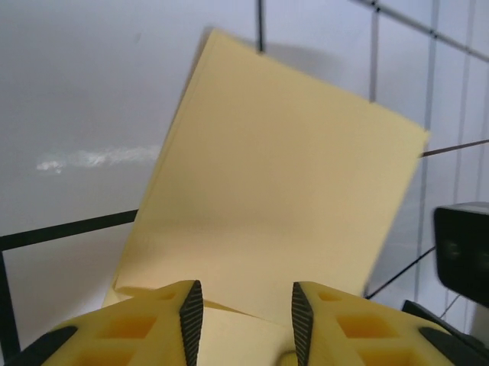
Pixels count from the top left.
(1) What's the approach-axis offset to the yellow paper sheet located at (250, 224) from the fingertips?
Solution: 4.3 cm
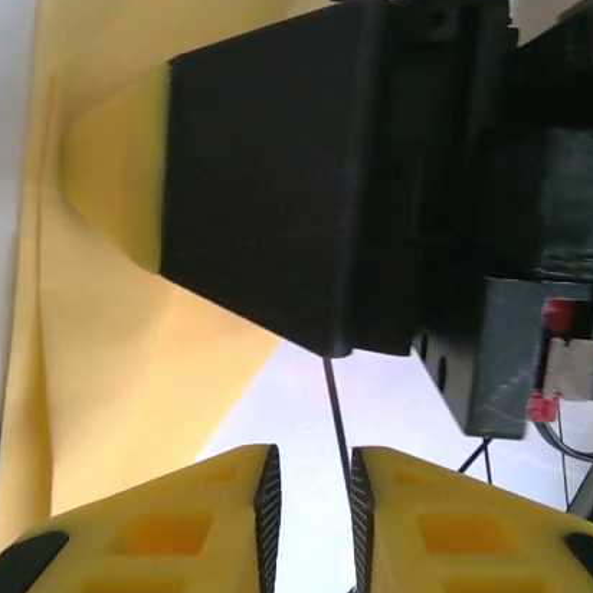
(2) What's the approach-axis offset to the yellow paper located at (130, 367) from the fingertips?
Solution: 4.0 cm
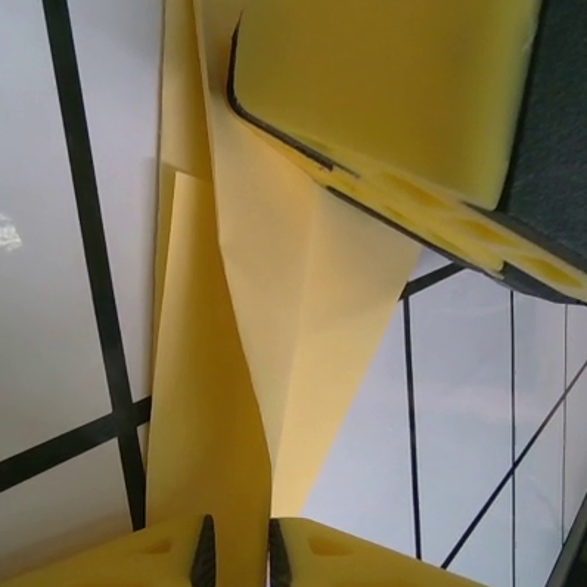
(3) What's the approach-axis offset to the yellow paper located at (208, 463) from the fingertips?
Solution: 1.2 cm
